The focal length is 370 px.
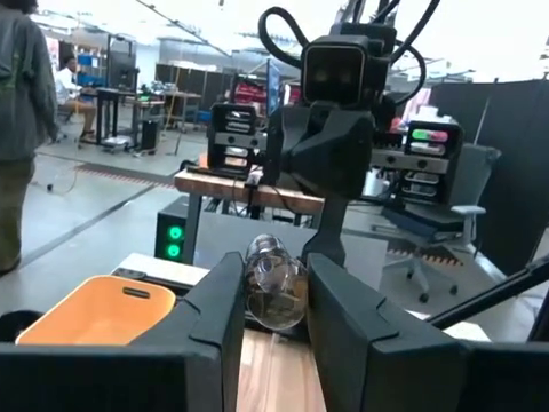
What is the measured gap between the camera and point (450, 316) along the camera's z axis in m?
0.608

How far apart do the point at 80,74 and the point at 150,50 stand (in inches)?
42.99

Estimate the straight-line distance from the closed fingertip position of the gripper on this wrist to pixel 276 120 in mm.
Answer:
181

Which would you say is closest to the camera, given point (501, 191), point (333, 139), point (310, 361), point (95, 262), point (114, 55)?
point (333, 139)

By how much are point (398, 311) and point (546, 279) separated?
25.09 inches

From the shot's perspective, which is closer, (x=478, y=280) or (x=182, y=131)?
(x=478, y=280)

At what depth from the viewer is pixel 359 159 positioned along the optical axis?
0.848ft

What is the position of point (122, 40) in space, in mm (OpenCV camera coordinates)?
(-2119, -2311, 4997)

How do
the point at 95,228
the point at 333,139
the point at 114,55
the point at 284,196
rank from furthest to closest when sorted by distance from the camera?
the point at 114,55 > the point at 95,228 > the point at 284,196 > the point at 333,139

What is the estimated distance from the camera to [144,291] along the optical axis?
1.873 feet

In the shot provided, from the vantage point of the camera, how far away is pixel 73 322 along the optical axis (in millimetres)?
505

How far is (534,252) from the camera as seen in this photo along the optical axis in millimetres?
2905

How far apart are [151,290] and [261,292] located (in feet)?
1.723

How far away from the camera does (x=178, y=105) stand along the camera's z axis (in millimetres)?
5445

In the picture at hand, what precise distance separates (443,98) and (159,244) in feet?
12.286

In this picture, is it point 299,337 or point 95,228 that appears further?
point 95,228

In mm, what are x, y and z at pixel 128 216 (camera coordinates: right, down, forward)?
(-1319, 99, 3242)

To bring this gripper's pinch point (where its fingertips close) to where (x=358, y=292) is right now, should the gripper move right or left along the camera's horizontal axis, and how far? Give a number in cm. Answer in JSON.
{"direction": "right", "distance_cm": 1.8}

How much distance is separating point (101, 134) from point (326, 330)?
19.454 ft

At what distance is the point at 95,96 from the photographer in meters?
5.187

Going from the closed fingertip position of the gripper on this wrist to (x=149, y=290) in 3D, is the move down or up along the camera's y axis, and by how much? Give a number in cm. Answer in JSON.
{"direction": "down", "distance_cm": 11.4}

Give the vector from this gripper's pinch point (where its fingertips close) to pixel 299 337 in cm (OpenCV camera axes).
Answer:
(4.1, 20.5, 53.0)

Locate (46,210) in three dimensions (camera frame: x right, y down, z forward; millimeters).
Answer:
(-2002, 35, 3069)

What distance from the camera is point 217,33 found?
502.1 cm

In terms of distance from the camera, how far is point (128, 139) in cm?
537.5

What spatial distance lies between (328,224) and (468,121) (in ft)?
12.809

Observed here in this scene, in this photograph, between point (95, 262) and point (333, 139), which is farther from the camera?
point (95, 262)
